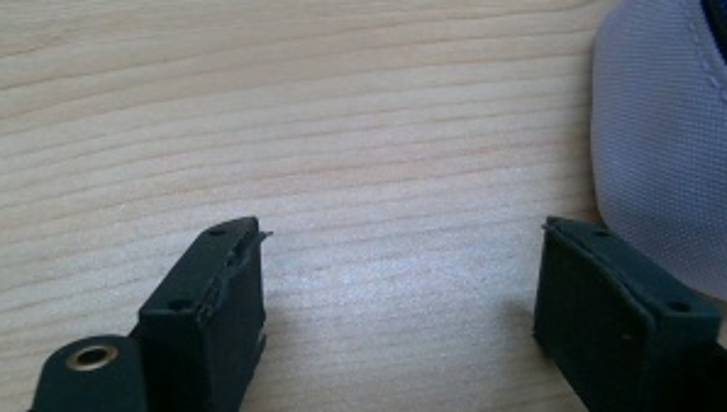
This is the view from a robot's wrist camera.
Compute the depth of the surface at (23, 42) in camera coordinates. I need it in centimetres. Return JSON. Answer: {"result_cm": 15.2}
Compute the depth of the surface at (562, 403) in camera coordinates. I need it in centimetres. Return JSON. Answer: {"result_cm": 10.3}
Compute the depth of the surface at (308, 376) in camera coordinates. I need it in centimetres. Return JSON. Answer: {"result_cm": 10.5}
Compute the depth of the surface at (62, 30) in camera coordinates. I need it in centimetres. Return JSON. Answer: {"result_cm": 15.4}
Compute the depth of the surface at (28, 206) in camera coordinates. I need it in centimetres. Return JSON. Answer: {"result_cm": 12.3}
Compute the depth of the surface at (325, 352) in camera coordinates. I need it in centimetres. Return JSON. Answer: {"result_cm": 10.7}
